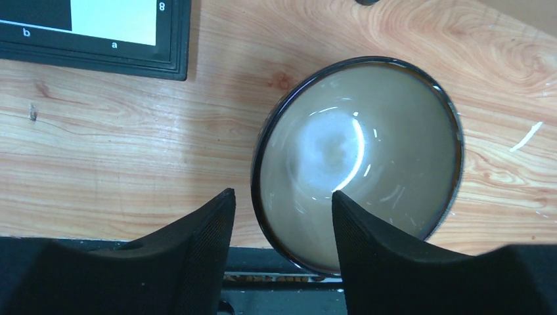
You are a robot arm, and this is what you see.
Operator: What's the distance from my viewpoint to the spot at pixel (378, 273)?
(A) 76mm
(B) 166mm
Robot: A
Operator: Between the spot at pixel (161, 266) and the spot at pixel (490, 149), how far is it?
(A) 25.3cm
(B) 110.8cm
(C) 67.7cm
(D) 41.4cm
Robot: A
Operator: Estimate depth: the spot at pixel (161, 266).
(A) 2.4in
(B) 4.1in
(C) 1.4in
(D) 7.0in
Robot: A
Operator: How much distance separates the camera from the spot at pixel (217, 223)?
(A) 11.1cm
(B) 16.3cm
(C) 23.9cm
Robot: A
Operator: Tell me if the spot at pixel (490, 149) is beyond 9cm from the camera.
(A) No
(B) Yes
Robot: B
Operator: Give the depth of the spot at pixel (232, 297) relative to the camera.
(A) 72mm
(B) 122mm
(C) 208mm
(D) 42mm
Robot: C
